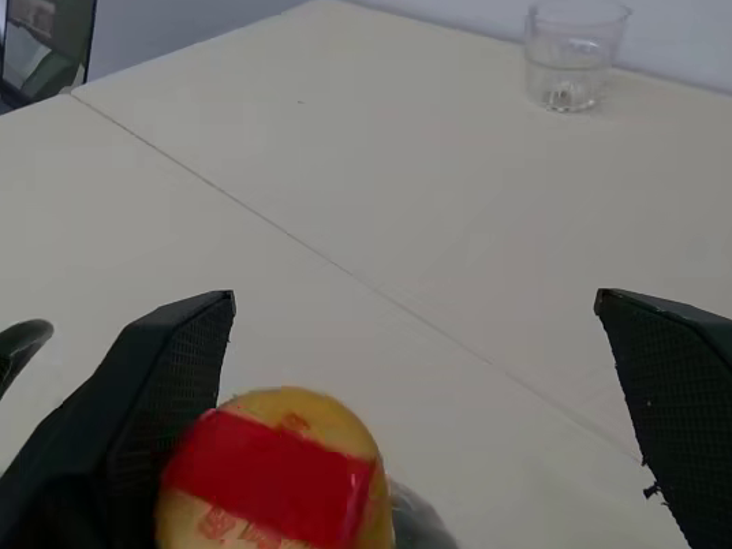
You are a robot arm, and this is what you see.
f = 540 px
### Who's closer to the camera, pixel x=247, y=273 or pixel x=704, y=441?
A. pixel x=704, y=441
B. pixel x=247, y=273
A

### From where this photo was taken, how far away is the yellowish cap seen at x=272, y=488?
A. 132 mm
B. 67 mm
B

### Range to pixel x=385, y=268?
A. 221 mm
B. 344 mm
B

